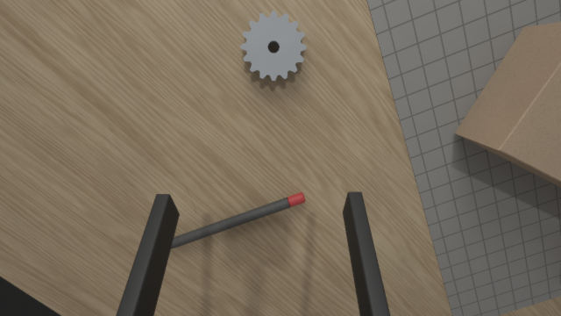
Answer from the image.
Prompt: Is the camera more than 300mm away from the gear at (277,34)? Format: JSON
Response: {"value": false}

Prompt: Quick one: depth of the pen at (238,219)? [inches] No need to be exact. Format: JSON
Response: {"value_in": 10}

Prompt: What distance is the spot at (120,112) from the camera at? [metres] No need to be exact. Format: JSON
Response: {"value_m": 0.23}

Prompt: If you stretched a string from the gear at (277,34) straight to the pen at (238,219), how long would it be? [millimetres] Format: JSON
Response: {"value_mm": 149}

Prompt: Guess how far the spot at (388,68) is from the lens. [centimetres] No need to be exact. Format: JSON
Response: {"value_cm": 23}

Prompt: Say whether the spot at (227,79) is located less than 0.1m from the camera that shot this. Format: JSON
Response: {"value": false}

